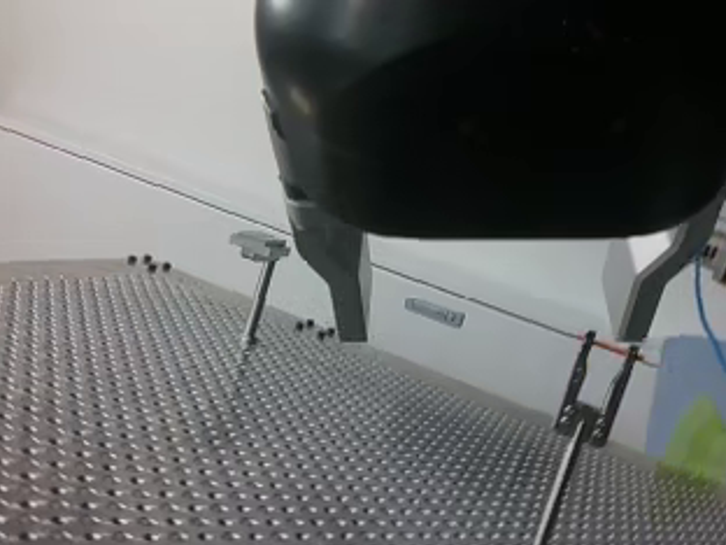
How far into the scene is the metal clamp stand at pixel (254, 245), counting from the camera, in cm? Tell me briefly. I'd estimate 67.3 cm.
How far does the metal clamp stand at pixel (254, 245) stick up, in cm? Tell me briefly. It's 11.4 cm tall.
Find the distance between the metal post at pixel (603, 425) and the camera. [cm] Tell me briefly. It's about 41.4 cm away.
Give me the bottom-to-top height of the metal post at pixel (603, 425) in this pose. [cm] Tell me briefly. It's 15.5 cm tall.
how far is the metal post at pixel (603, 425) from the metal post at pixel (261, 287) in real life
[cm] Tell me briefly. ~43.1 cm
